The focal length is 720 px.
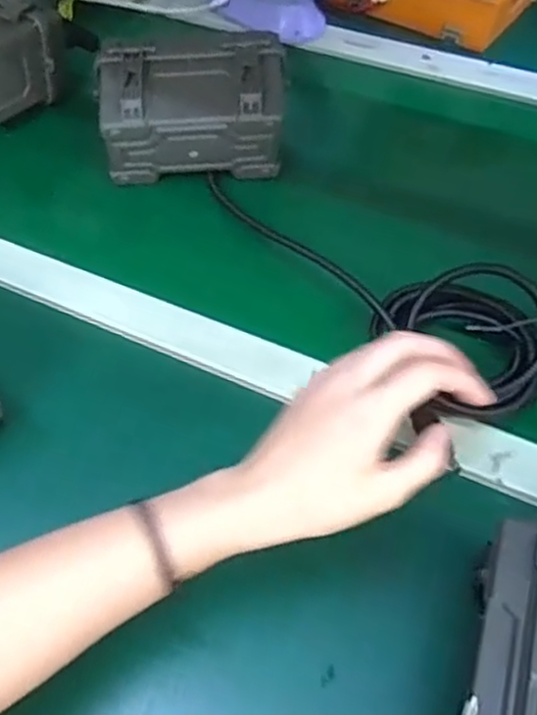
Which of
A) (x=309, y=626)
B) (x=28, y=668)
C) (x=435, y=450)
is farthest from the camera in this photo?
(x=309, y=626)

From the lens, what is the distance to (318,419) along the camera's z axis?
38.2cm

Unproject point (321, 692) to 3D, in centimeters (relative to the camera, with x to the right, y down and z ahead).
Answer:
(2.8, 18.9, 43.4)

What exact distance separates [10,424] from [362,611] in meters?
0.265

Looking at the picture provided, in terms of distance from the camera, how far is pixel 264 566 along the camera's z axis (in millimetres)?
464

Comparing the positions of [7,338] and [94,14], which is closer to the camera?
[7,338]

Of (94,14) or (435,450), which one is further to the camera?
(94,14)

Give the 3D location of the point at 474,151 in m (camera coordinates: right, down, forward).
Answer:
(0.300, -0.307, 1.070)

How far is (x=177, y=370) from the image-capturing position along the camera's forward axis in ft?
1.725

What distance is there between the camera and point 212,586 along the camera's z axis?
1.489 feet

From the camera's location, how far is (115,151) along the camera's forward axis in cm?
61.0

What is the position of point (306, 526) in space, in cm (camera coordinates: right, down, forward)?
(1.7, 8.4, 37.9)

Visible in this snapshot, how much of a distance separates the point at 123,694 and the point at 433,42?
0.715 metres

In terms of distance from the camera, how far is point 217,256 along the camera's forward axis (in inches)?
31.59

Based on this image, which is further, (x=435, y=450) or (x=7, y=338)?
(x=7, y=338)

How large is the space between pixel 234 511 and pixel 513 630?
5.70 inches

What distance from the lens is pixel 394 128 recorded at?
42.90 inches

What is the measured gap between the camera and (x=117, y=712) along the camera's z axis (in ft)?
1.367

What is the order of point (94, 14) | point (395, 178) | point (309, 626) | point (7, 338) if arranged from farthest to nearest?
point (395, 178) → point (94, 14) → point (7, 338) → point (309, 626)

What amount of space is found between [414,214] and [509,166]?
154mm

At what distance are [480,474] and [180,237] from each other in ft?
1.455

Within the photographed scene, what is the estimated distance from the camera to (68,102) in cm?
74.1
